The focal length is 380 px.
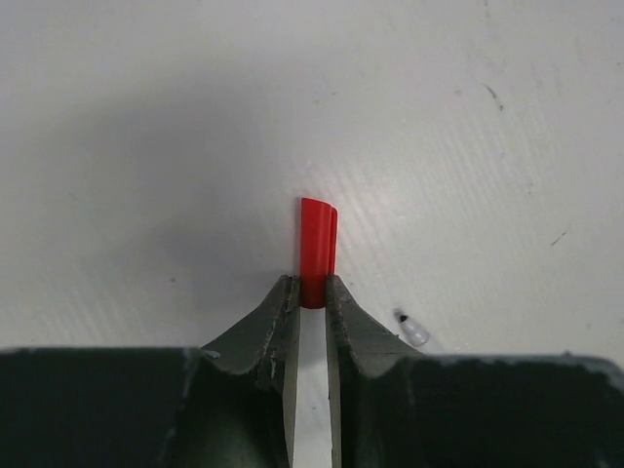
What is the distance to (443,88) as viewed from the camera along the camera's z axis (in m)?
0.15

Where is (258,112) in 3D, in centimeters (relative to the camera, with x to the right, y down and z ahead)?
(-2.0, -4.6, 14.1)

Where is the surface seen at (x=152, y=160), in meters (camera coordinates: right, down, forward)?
(-0.058, -0.028, 0.138)

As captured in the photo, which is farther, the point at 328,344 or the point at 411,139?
the point at 411,139

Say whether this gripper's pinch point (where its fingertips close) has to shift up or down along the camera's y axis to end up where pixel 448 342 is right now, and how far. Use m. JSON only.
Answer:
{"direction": "down", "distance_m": 0.027}

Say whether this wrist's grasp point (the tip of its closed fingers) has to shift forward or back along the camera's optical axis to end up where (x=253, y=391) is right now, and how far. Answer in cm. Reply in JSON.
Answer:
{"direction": "back", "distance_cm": 10.3}

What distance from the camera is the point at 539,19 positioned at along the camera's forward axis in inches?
6.03

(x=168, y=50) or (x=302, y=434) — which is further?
(x=302, y=434)

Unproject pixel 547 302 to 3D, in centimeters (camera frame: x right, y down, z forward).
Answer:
(10.4, 2.9, 16.8)

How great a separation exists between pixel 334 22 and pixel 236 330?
11.7cm

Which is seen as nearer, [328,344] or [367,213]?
[328,344]

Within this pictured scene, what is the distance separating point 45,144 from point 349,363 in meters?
0.13

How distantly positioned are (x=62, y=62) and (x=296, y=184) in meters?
0.09

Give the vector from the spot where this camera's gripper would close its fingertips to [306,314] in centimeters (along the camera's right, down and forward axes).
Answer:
(-0.2, 1.2, 0.2)

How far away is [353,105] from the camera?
0.15 m

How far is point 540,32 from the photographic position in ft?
0.51

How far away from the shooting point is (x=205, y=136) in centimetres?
13.9

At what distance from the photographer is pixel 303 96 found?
14.3 cm

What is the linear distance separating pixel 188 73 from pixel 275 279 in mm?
82

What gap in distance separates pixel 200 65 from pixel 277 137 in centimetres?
3.7

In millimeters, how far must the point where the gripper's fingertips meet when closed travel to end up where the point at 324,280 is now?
6

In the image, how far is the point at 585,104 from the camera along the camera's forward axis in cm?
16.0

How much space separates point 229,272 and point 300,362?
0.151 feet

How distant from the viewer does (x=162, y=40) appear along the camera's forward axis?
0.13 m

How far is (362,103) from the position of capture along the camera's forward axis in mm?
146
